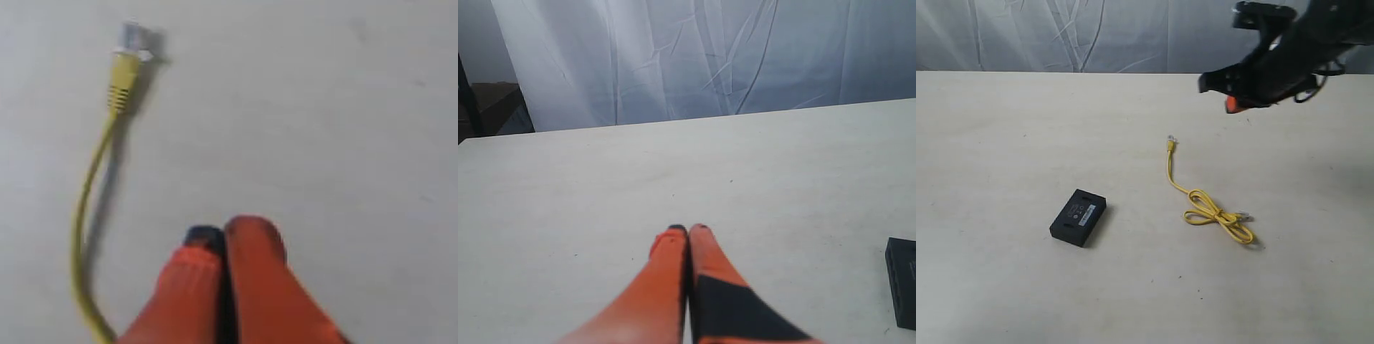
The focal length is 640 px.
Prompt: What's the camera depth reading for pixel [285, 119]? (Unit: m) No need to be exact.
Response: 0.26 m

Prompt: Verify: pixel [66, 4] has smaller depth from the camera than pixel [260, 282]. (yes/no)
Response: no

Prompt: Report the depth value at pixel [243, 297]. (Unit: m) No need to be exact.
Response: 0.09 m

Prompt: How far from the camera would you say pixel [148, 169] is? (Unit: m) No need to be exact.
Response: 0.27 m

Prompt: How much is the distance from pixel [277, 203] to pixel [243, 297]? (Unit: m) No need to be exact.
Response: 0.17 m

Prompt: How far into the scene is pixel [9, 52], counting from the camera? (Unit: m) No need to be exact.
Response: 0.29 m

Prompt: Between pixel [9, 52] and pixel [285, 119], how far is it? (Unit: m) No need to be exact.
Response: 0.13 m

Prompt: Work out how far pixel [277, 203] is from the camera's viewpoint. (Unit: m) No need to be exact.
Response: 0.26 m

